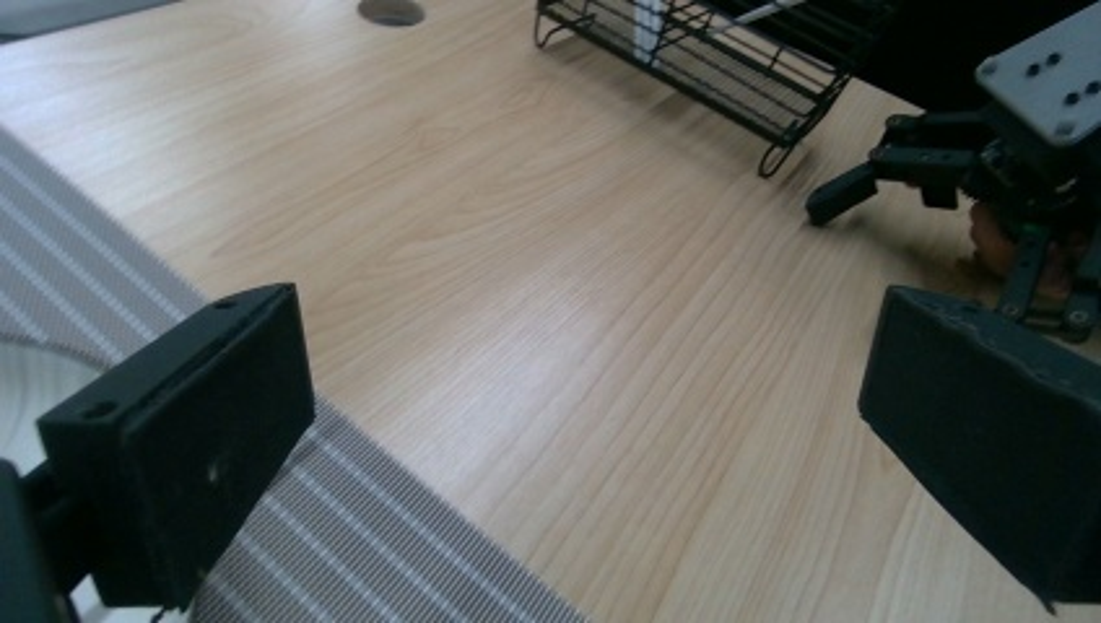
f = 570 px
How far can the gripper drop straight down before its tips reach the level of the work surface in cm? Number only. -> 11.8
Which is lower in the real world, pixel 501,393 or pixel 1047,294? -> pixel 501,393
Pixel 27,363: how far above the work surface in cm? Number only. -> 2.8
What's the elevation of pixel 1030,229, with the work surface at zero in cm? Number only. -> 6.3
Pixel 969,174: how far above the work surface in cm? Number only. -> 6.4
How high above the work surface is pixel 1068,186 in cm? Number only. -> 8.4
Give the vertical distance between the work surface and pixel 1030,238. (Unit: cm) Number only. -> 6.2
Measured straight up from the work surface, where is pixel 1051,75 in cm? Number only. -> 12.1
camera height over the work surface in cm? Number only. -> 20.3
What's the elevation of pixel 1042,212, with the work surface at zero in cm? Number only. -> 7.0
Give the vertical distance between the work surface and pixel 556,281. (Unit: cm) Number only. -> 0.0
